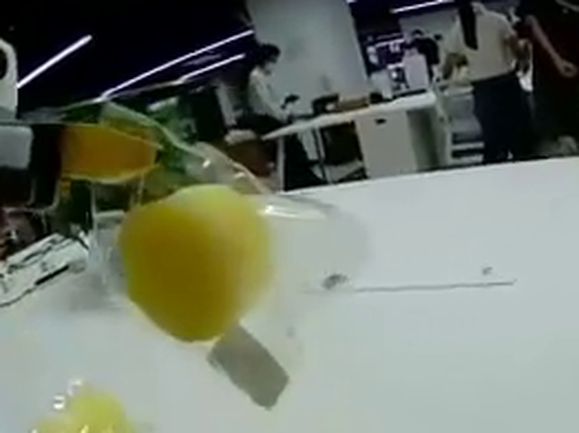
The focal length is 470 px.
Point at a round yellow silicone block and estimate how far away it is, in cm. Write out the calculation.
Position in the image: (195, 248)
Opposite edges: (176, 193), (222, 332)
Span in the image = √((222 − 176)² + (332 − 193)²) = 146 px
Real span ≈ 7.0 cm
Depth = focal length × real span / span in the image = 470 × 7.0 / 146 = 22.5 cm
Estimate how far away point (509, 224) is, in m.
0.683
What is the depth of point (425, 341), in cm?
46.0
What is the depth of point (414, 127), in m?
3.012
